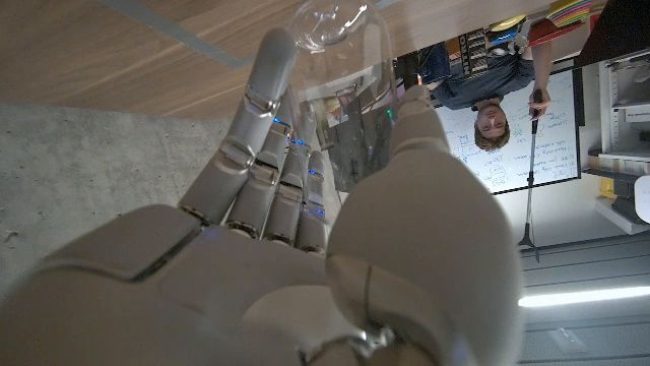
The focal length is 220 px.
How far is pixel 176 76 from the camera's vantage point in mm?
314

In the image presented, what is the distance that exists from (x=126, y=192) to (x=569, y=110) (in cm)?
277.6

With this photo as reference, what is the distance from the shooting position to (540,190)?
2.054 meters

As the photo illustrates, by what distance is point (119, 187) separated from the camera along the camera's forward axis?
36.5 cm

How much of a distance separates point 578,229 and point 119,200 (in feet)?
10.614

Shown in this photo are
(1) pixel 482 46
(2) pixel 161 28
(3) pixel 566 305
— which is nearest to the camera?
(2) pixel 161 28

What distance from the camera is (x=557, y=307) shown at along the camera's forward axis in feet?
5.127

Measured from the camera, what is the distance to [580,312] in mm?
1487

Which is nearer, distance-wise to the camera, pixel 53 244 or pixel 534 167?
pixel 53 244

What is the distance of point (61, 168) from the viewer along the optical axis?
11.82 inches

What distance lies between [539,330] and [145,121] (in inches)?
88.08

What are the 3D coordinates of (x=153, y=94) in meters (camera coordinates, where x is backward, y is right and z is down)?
(-0.350, -0.260, -0.136)

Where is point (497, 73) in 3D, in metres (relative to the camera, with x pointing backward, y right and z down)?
(-1.366, 1.072, -0.643)

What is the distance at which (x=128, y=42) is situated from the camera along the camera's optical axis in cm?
21.9

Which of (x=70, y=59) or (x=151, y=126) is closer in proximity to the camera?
(x=70, y=59)

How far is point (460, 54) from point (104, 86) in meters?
0.771

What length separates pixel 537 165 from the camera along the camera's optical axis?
190.3 centimetres

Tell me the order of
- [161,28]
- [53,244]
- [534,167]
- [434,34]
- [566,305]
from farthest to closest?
1. [534,167]
2. [566,305]
3. [434,34]
4. [53,244]
5. [161,28]

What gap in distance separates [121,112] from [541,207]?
295.9cm

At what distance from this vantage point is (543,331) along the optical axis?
1.432 metres

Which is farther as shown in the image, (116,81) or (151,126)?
(151,126)

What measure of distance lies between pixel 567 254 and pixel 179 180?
302.3 cm

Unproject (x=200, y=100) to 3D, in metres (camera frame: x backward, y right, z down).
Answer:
(-0.427, -0.228, -0.155)
